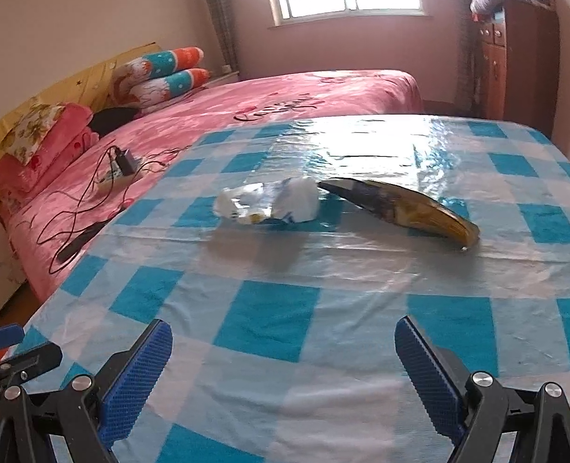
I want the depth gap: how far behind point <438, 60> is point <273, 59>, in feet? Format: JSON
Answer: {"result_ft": 2.2}
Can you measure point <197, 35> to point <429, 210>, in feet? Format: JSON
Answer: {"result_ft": 10.5}
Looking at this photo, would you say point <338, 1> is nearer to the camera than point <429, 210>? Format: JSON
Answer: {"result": false}
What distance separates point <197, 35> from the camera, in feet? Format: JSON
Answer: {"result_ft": 7.9}
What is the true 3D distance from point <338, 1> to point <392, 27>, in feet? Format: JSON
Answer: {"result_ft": 1.9}
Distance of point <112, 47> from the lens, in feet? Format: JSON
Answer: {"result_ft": 5.6}
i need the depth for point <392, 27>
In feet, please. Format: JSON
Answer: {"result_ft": 6.0}
